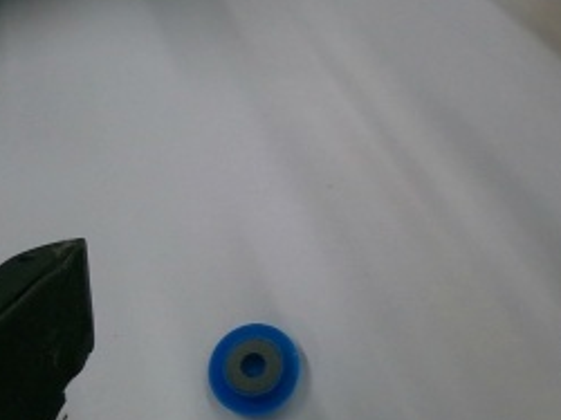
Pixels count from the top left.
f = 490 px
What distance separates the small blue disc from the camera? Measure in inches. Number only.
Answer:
6.3
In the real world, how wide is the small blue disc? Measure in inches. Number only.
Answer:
1.1
